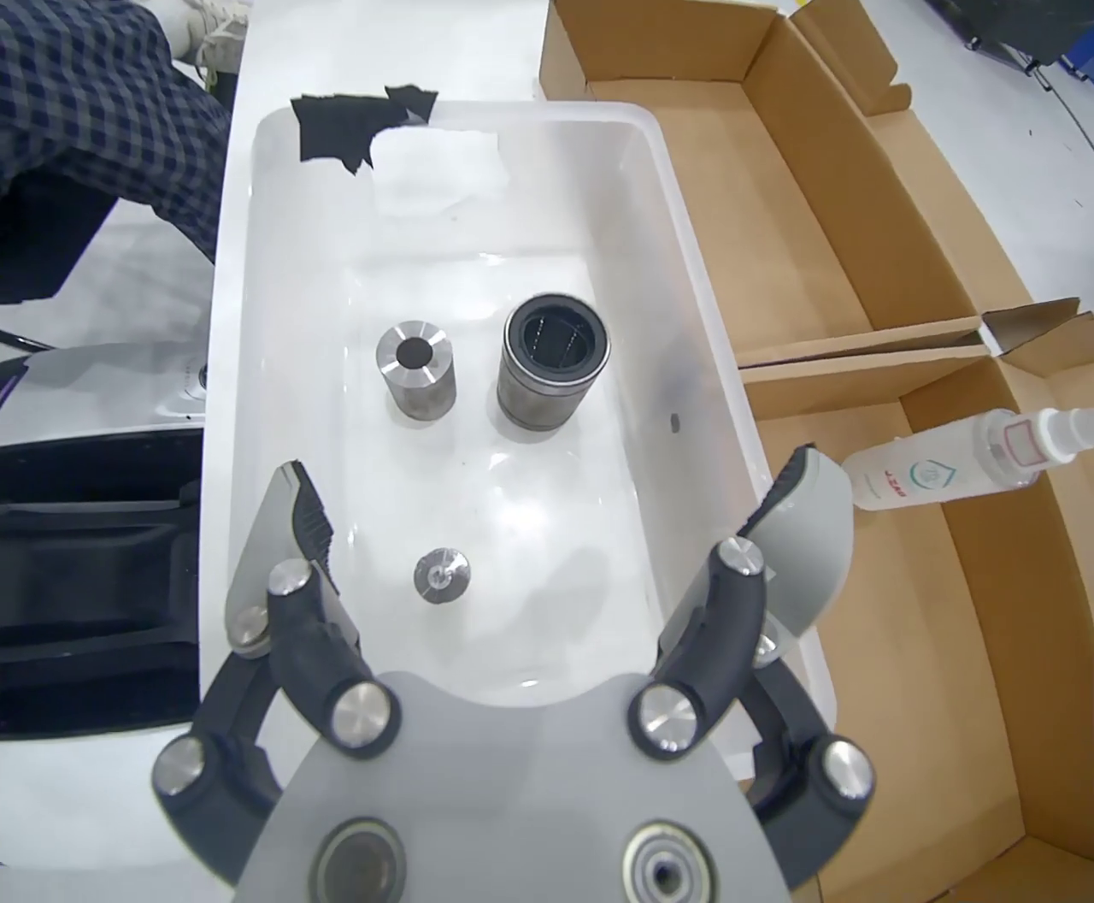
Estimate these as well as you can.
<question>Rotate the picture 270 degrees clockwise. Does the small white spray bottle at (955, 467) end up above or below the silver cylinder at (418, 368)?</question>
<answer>above</answer>
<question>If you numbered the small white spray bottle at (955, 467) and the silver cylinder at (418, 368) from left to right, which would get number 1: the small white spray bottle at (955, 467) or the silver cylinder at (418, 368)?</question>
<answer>the silver cylinder</answer>
